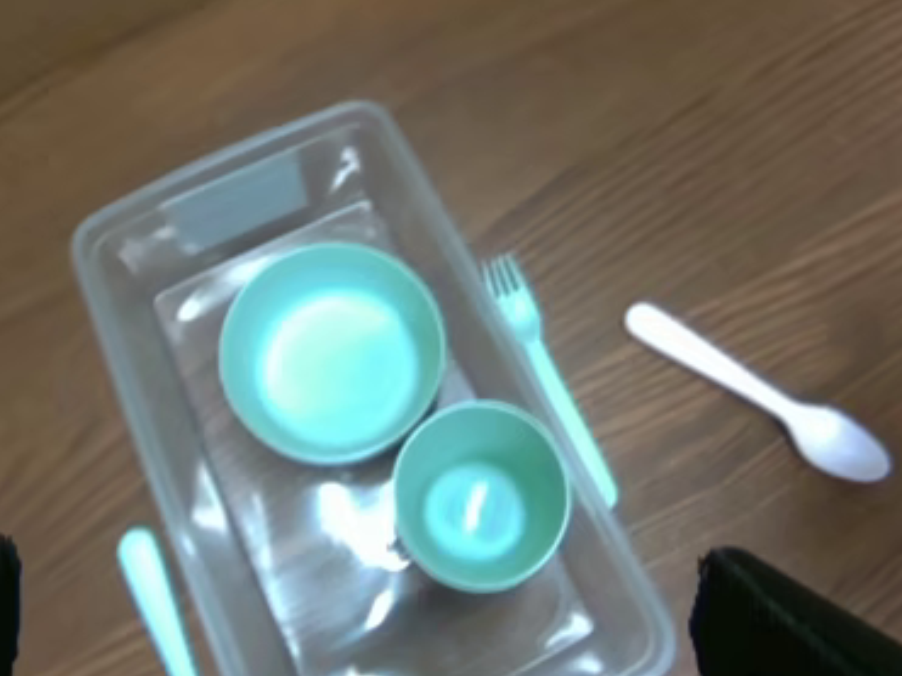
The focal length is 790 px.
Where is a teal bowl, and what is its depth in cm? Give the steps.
Location: (329, 351)
Edges: (220, 353), (446, 353)
Size in pixels = 446 − 220 = 226 px
True size ≈ 12.2 cm
Depth = focal length × true size / size in pixels = 790 × 12.2 / 226 = 42.6 cm
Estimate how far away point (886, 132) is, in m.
0.51
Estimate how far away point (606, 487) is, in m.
0.44
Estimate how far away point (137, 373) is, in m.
0.40
